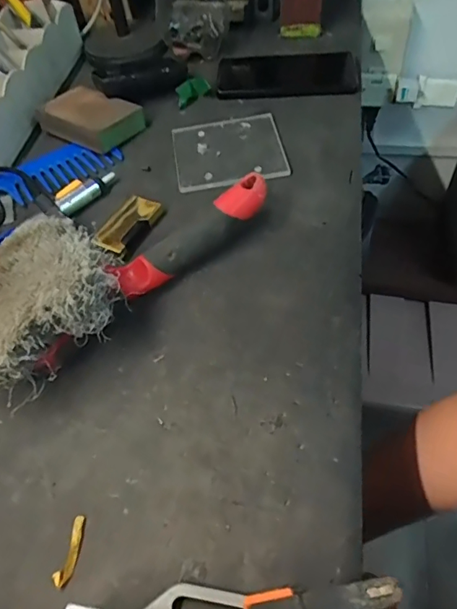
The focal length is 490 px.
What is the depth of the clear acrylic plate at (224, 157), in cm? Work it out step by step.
Edges: (174, 162), (282, 143)
Real size ≈ 11.5 cm
Apparent size = sqrt((282 - 174)^2 + (162 - 143)^2) = 110 px
Distance = focal length * real size / apparent size = 490 * 11.5 / 110 = 51.2 cm
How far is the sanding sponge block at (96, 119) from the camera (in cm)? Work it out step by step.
Edges: (45, 103), (137, 134)
Real size ≈ 10.7 cm
Apparent size = sqrt((137 - 45)^2 + (134 - 103)^2) = 97 px
Distance = focal length * real size / apparent size = 490 * 10.7 / 97 = 54.1 cm
